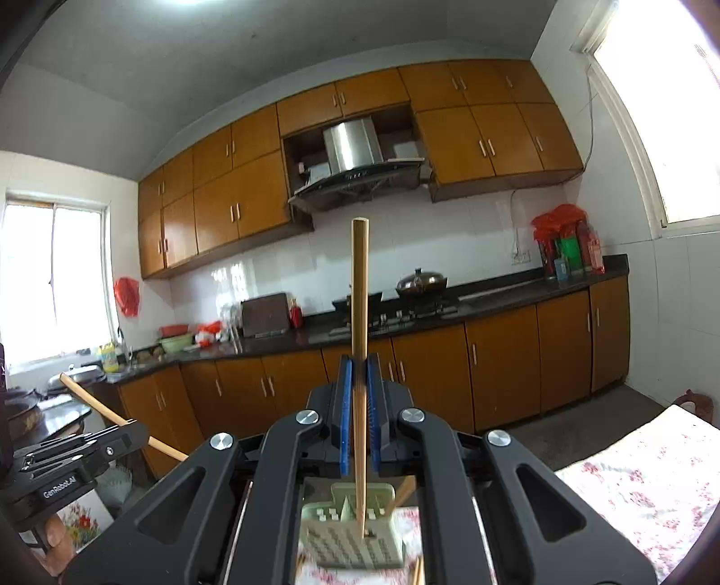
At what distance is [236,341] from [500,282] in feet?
6.58

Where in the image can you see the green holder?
[355, 535]

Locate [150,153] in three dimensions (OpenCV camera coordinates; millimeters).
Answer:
(-2018, -1333, 1848)

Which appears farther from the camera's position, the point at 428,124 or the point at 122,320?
the point at 122,320

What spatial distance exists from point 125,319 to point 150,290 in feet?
1.42

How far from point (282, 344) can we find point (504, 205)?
5.860 ft

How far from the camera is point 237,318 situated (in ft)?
6.83

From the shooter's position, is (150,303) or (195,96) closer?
(195,96)

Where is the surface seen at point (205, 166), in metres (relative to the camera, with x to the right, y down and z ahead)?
(-1.198, -0.980, 1.761)

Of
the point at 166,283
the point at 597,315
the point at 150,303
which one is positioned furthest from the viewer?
the point at 166,283

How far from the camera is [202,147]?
176.5 centimetres

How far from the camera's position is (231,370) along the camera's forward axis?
1562 mm

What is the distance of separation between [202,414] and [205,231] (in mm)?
1344

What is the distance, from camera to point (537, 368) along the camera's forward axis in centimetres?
124.7

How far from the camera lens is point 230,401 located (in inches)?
62.22

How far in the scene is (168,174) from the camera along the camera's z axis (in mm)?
1843

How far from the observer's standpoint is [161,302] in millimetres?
2179

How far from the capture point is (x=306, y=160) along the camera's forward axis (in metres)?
1.98
